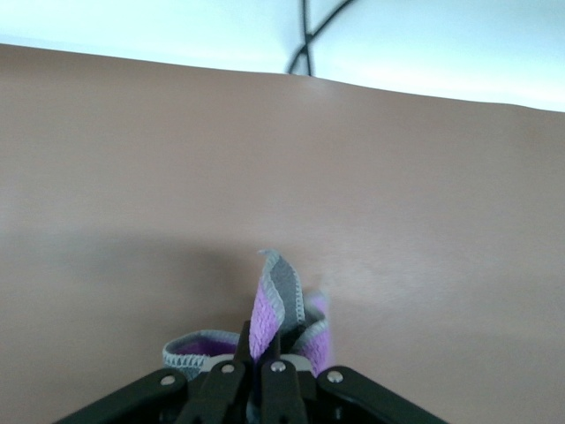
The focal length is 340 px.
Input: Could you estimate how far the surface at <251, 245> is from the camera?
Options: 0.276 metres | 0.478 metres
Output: 0.276 metres
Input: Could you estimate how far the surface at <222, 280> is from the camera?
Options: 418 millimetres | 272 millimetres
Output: 272 millimetres
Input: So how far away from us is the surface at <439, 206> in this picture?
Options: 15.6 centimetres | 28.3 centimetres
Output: 28.3 centimetres
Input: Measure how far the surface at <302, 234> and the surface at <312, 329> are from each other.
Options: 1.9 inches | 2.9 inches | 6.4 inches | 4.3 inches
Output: 4.3 inches
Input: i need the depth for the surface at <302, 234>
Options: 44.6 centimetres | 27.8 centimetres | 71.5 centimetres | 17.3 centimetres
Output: 27.8 centimetres
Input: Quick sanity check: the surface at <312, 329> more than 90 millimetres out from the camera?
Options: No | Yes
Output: Yes
